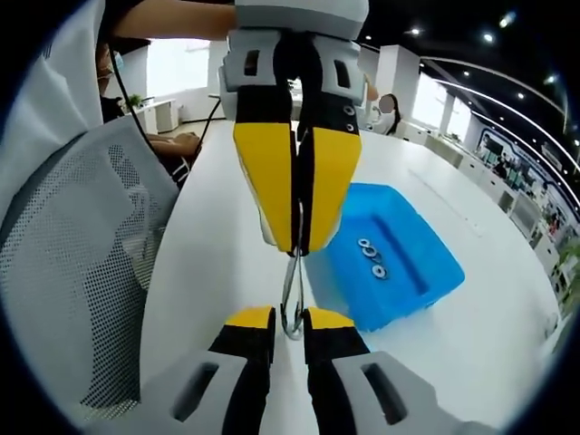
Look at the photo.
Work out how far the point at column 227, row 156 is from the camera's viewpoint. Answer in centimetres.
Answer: 39.2 cm
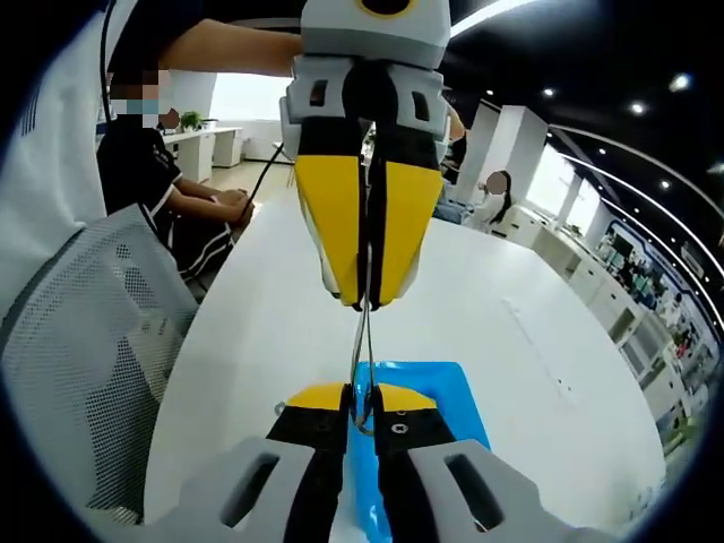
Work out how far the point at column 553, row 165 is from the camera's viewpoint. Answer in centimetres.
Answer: 347.3 cm
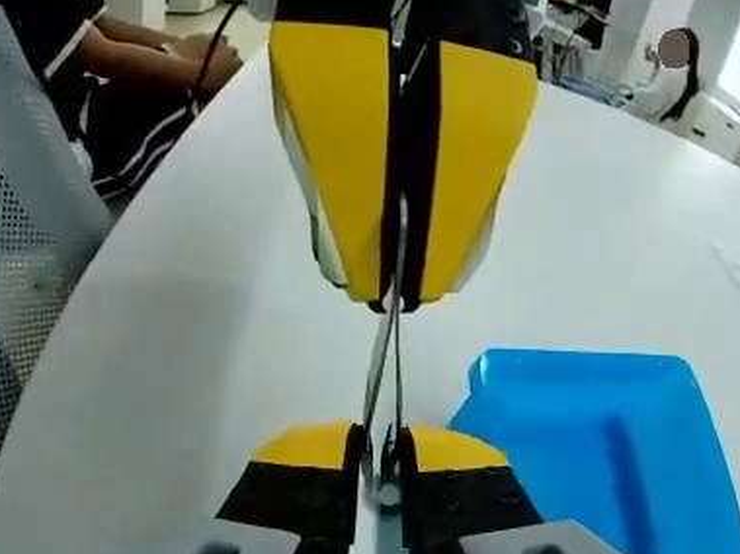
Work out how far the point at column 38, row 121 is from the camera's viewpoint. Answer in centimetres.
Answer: 16.3 cm
